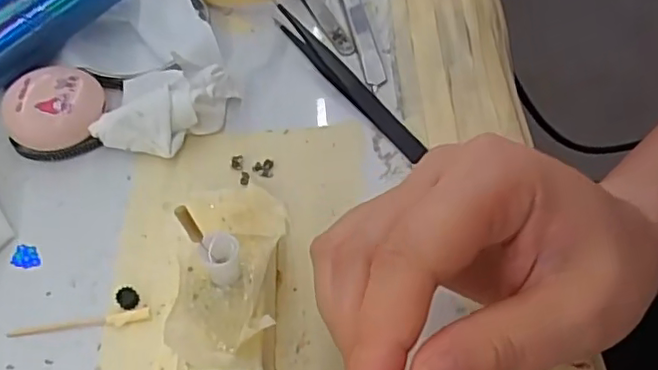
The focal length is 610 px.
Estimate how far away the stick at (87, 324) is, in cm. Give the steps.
Edges: (9, 337), (150, 312)
True size: about 5.9 cm
Size in the image = sqrt((150 - 9)^2 + (337 - 312)^2) = 143 px
Depth = focal length * true size / size in the image = 610 * 5.9 / 143 = 25.2 cm
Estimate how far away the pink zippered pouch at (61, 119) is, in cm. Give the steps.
Edges: (5, 90), (121, 90)
True size: about 5.8 cm
Size in the image = 121 - 5 = 116 px
Depth = focal length * true size / size in the image = 610 * 5.8 / 116 = 30.5 cm
